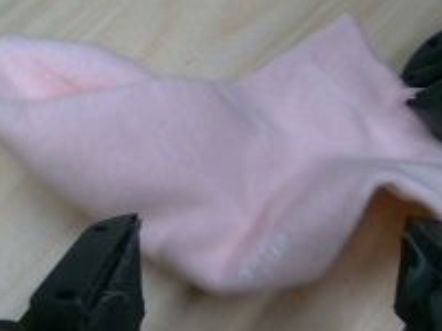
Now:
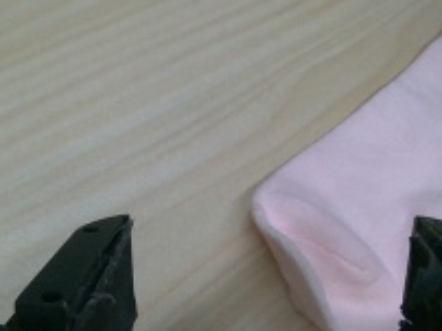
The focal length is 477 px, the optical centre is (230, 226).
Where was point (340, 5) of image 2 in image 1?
out of view
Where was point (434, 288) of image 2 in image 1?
on the gripper
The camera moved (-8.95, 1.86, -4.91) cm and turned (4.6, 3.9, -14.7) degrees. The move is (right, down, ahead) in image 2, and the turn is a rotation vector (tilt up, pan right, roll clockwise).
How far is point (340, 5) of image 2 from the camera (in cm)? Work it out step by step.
In image 1: out of view, so can't triangulate
Estimated depth ≈ 21.0 cm
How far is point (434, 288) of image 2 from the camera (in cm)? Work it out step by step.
In image 1: it moves with the camera, so can't triangulate
Estimated depth ≈ 9.0 cm
